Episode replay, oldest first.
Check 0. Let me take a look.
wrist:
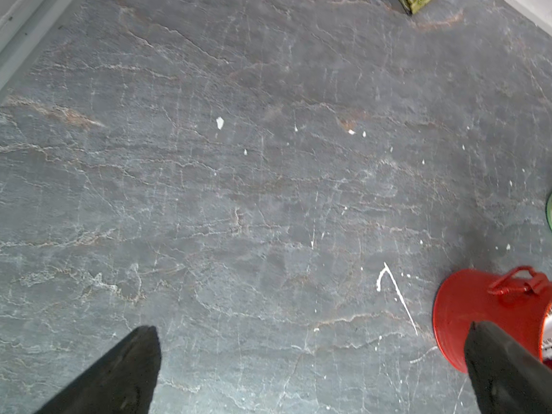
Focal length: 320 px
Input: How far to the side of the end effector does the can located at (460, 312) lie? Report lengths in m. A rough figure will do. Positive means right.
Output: 0.13
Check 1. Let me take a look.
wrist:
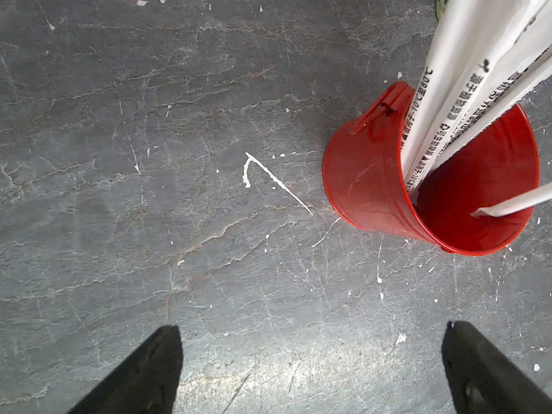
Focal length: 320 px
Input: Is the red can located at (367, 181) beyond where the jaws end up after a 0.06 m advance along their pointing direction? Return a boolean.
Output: True
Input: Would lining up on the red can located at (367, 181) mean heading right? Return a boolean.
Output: True
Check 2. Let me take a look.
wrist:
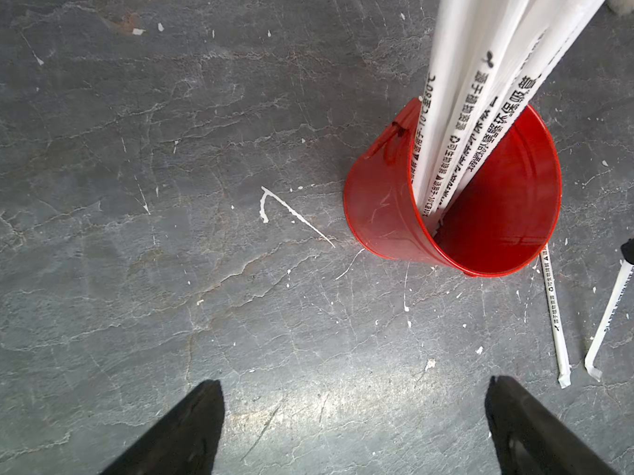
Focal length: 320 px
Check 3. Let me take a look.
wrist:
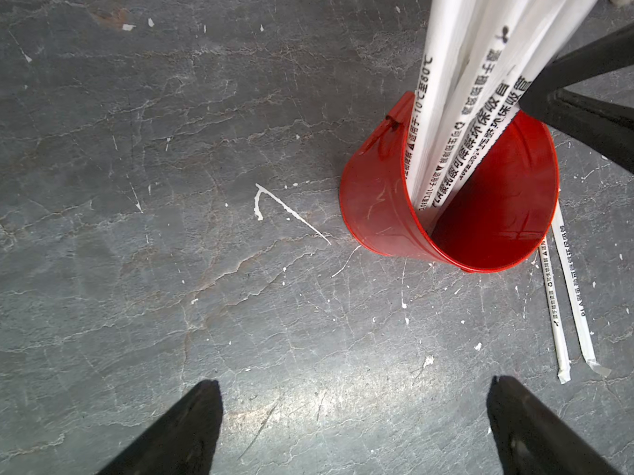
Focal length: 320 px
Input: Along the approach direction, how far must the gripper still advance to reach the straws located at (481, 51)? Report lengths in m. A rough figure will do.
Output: 0.05
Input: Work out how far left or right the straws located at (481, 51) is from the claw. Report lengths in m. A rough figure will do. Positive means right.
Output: 0.04
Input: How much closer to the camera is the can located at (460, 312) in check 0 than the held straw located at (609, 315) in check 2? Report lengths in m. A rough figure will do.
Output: 0.05
